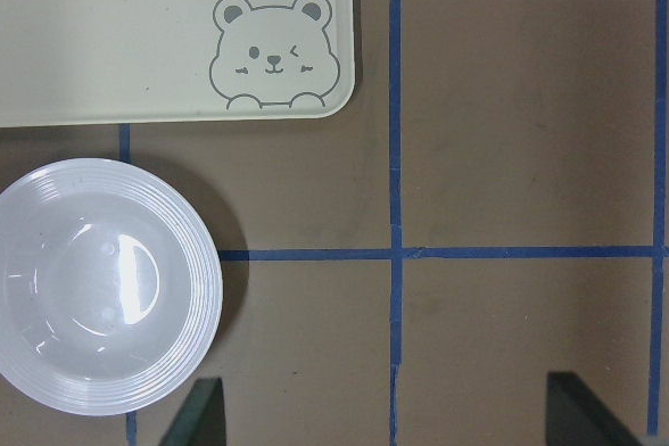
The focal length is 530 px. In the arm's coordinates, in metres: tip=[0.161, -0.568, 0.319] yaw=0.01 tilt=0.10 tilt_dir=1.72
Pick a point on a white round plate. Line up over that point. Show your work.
White round plate: at (98, 272)
Going straight down, the gripper lands at: (362, 262)
Gap right in the image ≈ -0.240 m
Gap up in the image ≈ -0.005 m
Image right, in the arm's axes = (cos(yaw), sin(yaw)) = (cos(0.01), sin(0.01)) = (1.000, 0.010)
Image up, in the arm's axes = (-sin(yaw), cos(yaw)) = (-0.010, 1.000)
Move = gap right × image right + gap up × image up = -0.240 × (1.000, 0.010) + (-0.005) × (-0.010, 1.000) = (-0.240, -0.007) m
Goal = tip + move = (0.161, -0.568) + (-0.240, -0.007) = (-0.079, -0.575) m
Distance to move = √((-0.240)² + (-0.007)²) = 0.240 m
Lined up already (within 0.02 m)? 0.240 ≥ 0.02, so no
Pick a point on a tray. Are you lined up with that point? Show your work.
Tray: at (114, 22)
Going straight down, the gripper lands at: (362, 262)
Gap right in the image ≈ -0.218 m
Gap up in the image ≈ 0.220 m
Image right, in the arm's axes = (cos(yaw), sin(yaw)) = (cos(0.01), sin(0.01)) = (1.000, 0.010)
Image up, in the arm's axes = (-sin(yaw), cos(yaw)) = (-0.010, 1.000)
Move = gap right × image right + gap up × image up = -0.218 × (1.000, 0.010) + 0.220 × (-0.010, 1.000) = (-0.220, 0.218) m
Goal = tip + move = (0.161, -0.568) + (-0.220, 0.218) = (-0.059, -0.350) m
Distance to move = √((-0.220)² + 0.218²) = 0.310 m
Lined up (within 0.02 m)? 0.310 ≥ 0.02, so no
